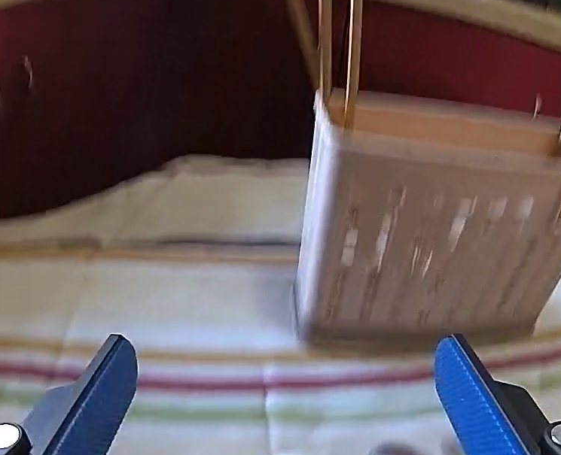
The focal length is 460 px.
As the crow flies, the spot at (x=364, y=419) to the beige perforated plastic utensil holder at (x=431, y=233) is 0.11 meters.
From where the picture was taken, the beige perforated plastic utensil holder at (x=431, y=233) is about 0.24 meters away.
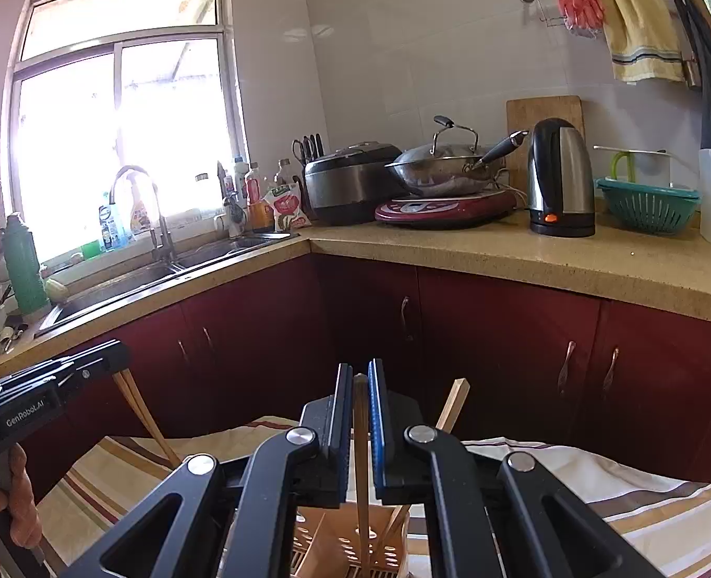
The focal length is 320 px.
As the crow flies, the spot at (x=318, y=536) to the spot at (x=459, y=520) is 0.18 meters.
From where the picture was taken, the spot at (x=387, y=24) is about 1.01 meters away.
